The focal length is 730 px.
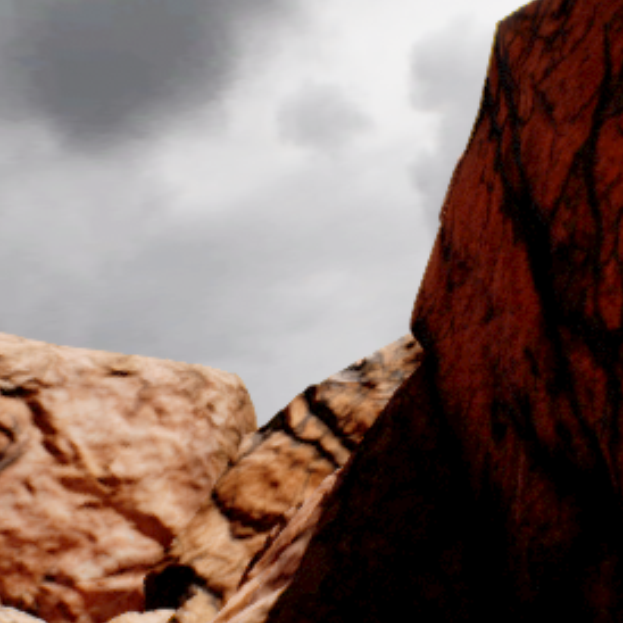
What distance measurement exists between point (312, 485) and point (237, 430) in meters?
8.71

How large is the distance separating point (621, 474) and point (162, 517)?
34.2 m

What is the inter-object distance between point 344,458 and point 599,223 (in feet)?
99.3

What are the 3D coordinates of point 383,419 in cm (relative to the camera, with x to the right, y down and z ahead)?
(132, 194, 1296)

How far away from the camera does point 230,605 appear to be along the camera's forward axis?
15.9 metres

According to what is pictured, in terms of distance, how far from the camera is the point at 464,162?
536 inches

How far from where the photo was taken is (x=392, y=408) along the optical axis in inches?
513

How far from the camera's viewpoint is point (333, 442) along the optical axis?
38515mm

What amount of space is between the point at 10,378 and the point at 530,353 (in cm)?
3518

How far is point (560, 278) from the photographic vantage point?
29.3 ft

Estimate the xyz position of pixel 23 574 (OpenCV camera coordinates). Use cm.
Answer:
(-1343, 1239, 3504)

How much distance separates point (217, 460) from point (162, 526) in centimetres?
498

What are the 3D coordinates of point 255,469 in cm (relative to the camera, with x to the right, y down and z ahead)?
(-289, 859, 3967)

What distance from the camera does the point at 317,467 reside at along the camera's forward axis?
1474 inches

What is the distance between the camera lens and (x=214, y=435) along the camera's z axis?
42376 mm

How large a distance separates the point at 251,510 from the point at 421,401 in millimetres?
26578

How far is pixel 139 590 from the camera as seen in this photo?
3633 cm

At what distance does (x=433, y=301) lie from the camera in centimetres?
1379
